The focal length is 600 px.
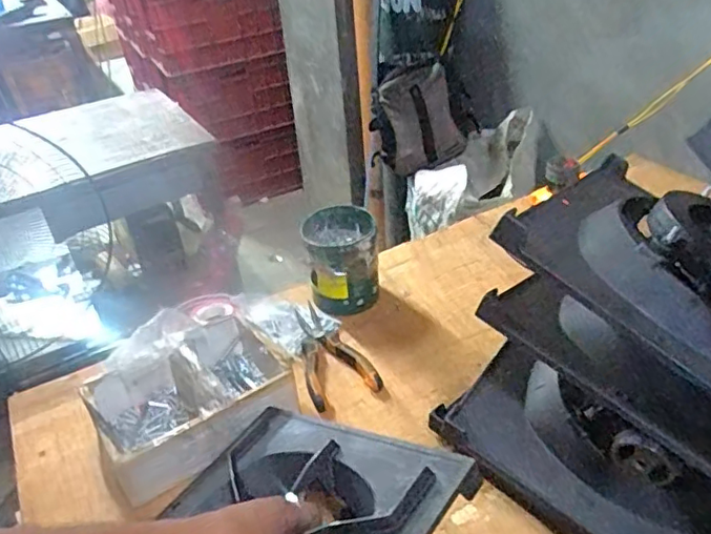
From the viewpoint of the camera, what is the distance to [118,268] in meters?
2.06

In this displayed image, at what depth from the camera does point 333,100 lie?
206.3 cm

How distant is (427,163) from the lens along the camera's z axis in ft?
4.91

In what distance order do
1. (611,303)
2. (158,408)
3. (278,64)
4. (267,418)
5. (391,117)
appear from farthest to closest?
(278,64) > (391,117) > (158,408) > (267,418) > (611,303)

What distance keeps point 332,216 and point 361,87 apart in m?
1.12

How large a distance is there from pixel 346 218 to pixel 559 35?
739 mm

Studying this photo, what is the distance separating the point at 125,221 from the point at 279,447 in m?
1.58

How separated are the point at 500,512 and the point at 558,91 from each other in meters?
1.03

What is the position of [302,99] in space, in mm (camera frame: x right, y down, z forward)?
(-204, -650, 2305)

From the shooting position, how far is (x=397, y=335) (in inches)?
33.97

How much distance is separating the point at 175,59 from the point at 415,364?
210.4 centimetres

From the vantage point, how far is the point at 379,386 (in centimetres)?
77.4

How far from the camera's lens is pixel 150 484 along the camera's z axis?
2.154 ft

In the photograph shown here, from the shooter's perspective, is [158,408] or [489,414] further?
[158,408]

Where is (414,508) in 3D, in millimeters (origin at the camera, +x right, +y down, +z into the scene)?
(46, 189, 473)

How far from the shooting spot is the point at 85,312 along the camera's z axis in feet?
6.71

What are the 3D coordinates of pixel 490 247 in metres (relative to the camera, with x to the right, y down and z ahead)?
(0.229, -0.033, 1.017)

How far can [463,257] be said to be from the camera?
1.02 meters

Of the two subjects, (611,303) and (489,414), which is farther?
(489,414)

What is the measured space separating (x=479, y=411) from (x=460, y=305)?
0.35 m

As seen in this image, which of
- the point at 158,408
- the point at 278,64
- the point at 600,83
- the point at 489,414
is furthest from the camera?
the point at 278,64

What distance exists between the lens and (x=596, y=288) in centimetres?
47.1

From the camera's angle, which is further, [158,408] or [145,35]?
[145,35]
